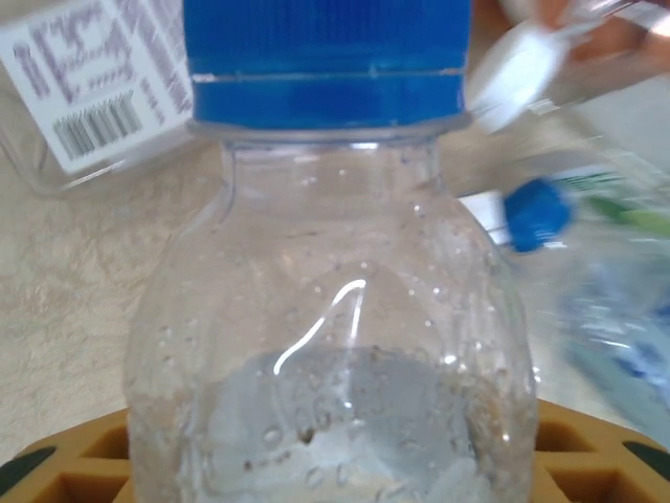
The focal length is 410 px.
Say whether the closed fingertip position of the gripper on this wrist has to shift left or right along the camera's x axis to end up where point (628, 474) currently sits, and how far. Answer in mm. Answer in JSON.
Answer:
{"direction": "right", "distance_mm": 39}

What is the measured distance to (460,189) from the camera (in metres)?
0.201

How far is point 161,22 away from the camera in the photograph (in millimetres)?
142

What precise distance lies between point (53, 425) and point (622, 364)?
0.255m

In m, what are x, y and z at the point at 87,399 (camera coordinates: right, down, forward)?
(-0.116, 0.072, 0.193)

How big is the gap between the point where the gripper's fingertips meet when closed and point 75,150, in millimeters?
125

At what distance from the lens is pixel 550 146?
0.203 metres

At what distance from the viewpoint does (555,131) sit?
0.666 ft

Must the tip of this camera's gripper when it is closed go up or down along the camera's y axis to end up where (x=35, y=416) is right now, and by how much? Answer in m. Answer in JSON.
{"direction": "down", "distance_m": 0.045}

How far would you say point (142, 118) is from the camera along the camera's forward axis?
14.5 centimetres

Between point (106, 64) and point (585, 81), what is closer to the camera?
point (106, 64)

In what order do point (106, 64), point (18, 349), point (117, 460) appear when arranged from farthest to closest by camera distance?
1. point (18, 349)
2. point (106, 64)
3. point (117, 460)

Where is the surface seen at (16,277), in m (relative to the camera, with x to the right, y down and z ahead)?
(-0.144, 0.013, 0.184)

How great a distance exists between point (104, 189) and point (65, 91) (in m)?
0.053

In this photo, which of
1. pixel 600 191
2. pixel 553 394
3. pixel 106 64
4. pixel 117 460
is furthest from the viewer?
pixel 553 394

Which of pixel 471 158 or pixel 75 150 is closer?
pixel 75 150

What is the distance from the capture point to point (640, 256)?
171 mm

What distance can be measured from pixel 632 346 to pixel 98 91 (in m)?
0.224

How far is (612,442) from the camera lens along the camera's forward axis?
0.061 m

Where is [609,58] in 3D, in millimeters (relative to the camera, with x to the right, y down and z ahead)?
(110, -75, 159)

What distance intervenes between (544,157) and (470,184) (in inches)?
1.36

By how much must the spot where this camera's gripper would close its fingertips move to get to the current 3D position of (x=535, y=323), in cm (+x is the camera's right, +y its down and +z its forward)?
(10.6, 0.5, 11.8)

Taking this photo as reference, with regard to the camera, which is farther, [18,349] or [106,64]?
[18,349]

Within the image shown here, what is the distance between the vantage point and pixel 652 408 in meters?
0.173

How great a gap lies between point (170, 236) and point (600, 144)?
196 millimetres

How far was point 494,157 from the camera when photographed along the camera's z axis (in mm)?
201

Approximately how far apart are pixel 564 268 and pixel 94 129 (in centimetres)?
21.6
